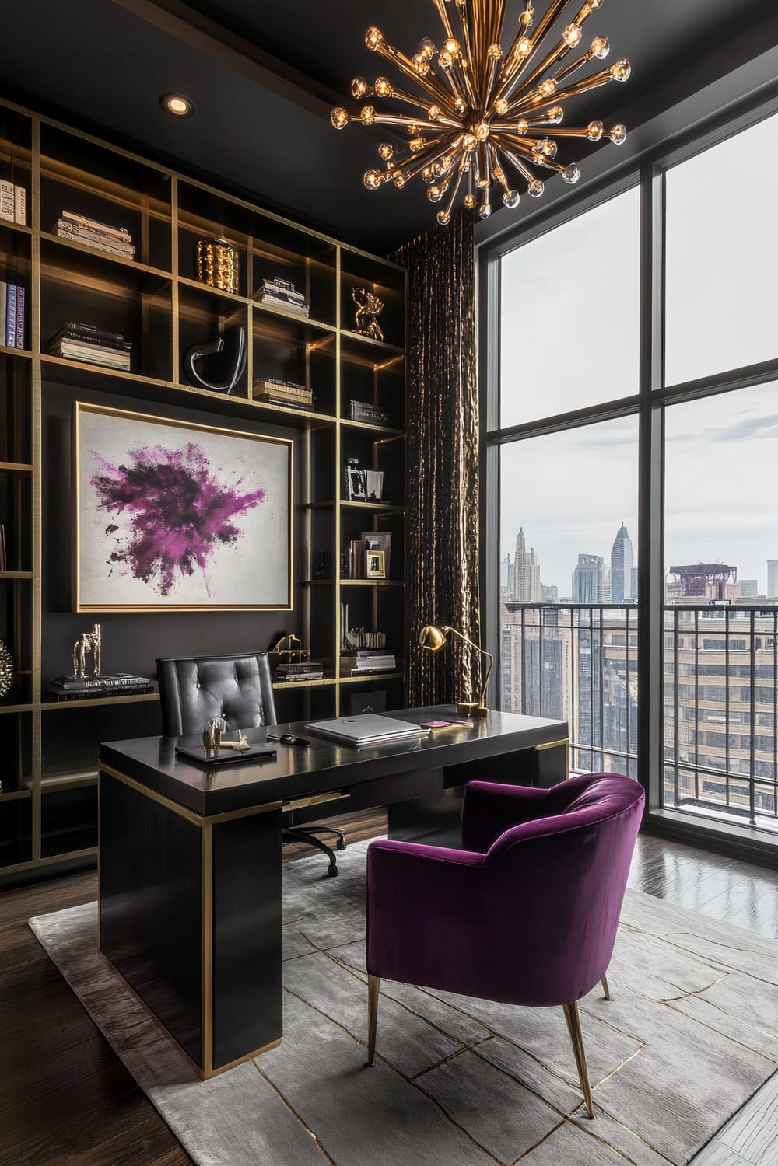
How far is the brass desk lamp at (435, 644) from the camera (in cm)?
241.0
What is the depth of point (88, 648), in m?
3.176
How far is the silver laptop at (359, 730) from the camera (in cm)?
220.1
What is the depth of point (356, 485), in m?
4.168
